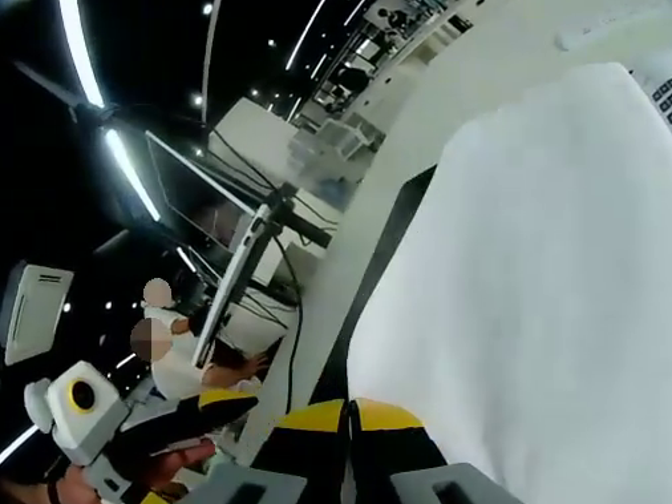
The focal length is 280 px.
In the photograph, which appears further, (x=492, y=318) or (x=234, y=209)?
(x=234, y=209)

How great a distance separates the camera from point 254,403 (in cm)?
18.4

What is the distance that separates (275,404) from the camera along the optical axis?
1.020 feet

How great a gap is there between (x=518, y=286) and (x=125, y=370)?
5821 millimetres

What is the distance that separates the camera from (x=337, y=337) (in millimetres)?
268

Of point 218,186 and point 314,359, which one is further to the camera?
point 218,186

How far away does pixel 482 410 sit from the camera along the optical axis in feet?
0.316

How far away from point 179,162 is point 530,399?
1.571 feet

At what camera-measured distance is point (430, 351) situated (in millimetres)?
134

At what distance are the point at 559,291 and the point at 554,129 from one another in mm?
124

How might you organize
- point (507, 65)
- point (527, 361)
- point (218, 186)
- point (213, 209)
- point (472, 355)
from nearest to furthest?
1. point (527, 361)
2. point (472, 355)
3. point (507, 65)
4. point (218, 186)
5. point (213, 209)

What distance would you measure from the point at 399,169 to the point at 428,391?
1.112ft

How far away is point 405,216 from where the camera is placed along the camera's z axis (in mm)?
288

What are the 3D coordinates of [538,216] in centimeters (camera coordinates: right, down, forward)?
(10.8, -2.2, 12.2)

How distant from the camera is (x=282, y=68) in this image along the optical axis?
429.9 centimetres

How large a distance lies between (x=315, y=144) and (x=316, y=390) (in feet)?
11.517

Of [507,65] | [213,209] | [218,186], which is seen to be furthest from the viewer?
[213,209]

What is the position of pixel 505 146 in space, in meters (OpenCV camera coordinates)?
(0.125, -0.082, 0.172)

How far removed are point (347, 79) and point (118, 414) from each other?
196.56 inches

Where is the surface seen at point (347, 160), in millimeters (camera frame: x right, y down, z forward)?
(133, -1127, 3318)

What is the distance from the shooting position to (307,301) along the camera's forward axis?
1.407 ft

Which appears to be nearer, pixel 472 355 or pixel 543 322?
pixel 543 322

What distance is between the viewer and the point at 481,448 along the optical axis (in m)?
0.084
